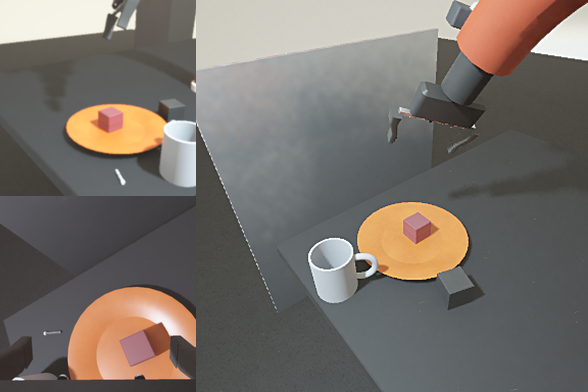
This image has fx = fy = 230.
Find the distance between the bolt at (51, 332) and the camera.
393 millimetres
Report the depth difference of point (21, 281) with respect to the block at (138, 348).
935 millimetres
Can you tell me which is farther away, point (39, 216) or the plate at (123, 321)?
point (39, 216)
